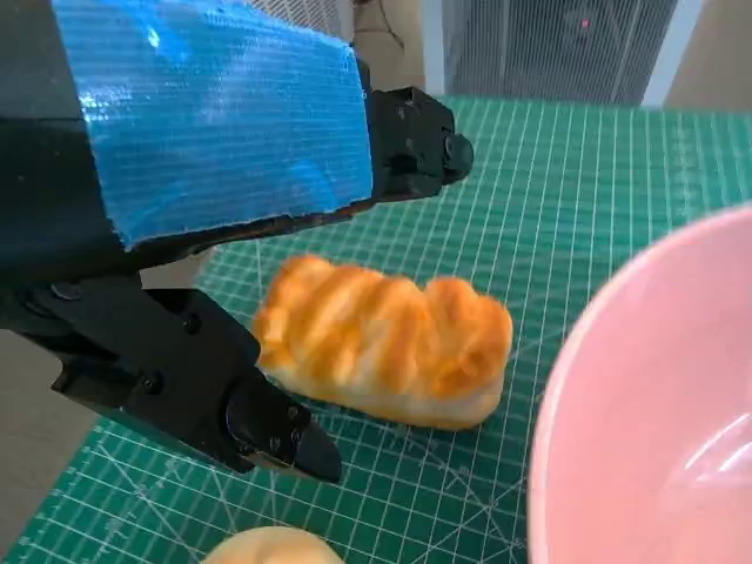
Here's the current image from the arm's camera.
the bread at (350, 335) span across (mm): 57
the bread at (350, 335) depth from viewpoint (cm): 18.8
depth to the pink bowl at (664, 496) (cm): 16.1
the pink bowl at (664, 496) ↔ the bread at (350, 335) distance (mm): 127
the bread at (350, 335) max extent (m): 0.107
